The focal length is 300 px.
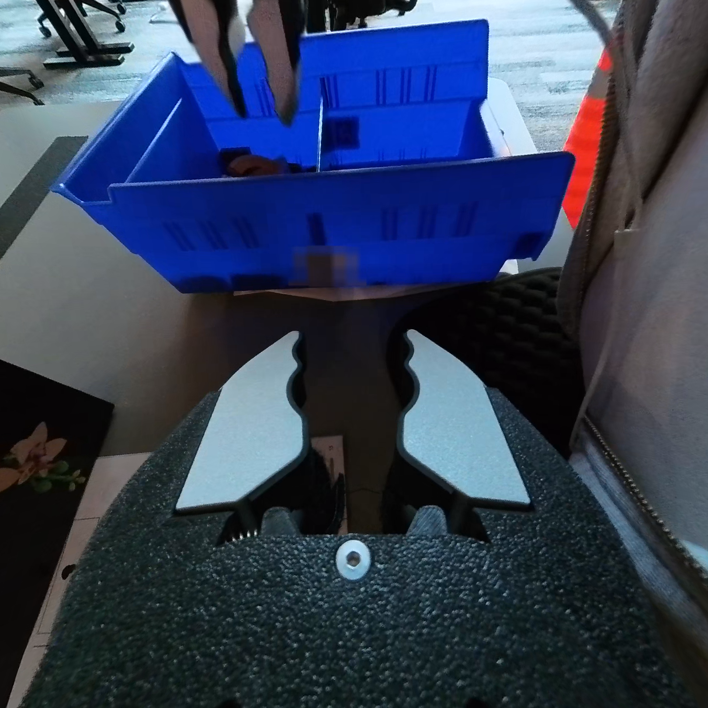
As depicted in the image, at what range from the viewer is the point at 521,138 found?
13.50 inches

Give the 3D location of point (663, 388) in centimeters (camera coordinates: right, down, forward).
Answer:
(11.3, 1.3, 10.9)

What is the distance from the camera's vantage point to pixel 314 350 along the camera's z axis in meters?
0.235

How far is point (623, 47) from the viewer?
0.108 meters

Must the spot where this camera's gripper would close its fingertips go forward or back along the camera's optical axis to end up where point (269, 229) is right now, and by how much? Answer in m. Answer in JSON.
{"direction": "forward", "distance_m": 0.045}

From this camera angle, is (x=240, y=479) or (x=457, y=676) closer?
(x=457, y=676)

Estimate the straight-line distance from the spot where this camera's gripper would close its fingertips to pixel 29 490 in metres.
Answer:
0.197

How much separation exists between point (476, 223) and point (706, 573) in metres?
0.181

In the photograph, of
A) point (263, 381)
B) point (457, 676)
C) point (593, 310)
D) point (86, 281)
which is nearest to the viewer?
point (457, 676)

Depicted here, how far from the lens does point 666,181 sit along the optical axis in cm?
11.4

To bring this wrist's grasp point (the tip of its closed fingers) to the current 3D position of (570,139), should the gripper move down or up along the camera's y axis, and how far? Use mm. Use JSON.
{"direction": "up", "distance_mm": 647}

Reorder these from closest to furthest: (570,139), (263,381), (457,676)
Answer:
(457,676), (263,381), (570,139)

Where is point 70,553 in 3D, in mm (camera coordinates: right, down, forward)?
(-171, 120, 179)

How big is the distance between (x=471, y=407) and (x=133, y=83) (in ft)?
9.708

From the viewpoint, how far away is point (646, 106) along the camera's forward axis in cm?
10.8

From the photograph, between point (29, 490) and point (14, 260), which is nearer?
point (29, 490)

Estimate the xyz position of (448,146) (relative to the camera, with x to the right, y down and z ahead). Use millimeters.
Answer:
(102, -224, 321)

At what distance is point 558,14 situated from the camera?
2037mm

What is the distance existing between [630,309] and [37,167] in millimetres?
616

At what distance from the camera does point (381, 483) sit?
18.8 cm

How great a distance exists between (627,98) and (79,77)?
10.710 ft

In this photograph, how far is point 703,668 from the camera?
0.142m

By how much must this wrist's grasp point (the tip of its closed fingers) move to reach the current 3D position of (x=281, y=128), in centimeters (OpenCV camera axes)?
(-7.6, -22.7, 16.7)

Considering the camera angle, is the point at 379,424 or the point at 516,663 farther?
the point at 379,424

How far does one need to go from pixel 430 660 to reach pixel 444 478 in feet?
0.103

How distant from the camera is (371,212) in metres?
0.177

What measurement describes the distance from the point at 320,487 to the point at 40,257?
0.367 meters
